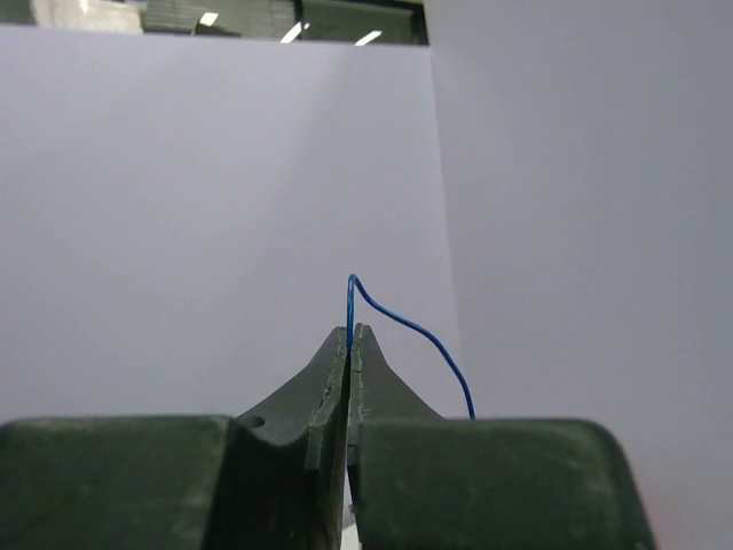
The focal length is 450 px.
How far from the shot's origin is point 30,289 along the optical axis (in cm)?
65.6

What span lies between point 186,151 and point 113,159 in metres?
0.108

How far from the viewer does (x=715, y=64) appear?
53.5 cm

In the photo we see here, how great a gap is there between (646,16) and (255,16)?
1.763 m

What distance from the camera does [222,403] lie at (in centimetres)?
77.4

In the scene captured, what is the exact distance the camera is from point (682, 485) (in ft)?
2.166

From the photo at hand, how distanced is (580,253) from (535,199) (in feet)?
0.403

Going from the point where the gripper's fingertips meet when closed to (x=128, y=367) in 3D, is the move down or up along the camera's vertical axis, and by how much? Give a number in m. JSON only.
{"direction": "down", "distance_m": 0.122}

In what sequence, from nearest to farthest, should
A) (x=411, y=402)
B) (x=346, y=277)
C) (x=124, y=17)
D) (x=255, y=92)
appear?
(x=411, y=402) < (x=255, y=92) < (x=346, y=277) < (x=124, y=17)

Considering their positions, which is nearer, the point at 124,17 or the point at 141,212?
the point at 141,212

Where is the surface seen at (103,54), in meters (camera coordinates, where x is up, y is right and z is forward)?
(0.345, -0.410, 0.690)

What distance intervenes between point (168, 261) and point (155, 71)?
0.306m

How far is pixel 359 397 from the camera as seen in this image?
0.088 meters

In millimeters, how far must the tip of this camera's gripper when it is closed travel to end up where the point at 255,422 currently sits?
76

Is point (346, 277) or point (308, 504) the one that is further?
point (346, 277)

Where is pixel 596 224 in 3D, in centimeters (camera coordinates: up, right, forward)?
(8.4, 35.3, 70.0)

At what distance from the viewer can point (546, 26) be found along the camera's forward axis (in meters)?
0.704

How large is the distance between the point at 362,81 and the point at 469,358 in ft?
2.050

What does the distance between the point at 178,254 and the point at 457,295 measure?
58.0 centimetres

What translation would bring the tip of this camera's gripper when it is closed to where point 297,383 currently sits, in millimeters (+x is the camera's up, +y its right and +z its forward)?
(-3, -10, -53)

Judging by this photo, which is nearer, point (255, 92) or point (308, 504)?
point (308, 504)

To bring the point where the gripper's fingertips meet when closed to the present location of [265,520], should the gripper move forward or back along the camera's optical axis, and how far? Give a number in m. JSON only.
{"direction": "back", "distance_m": 0.105}

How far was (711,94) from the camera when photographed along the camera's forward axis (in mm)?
543

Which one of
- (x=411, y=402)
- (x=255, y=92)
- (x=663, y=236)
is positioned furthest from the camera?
(x=255, y=92)

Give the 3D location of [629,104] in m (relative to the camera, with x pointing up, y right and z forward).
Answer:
(0.242, 0.364, 0.626)

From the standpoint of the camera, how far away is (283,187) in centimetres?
81.4

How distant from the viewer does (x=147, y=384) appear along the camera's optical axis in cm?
72.2
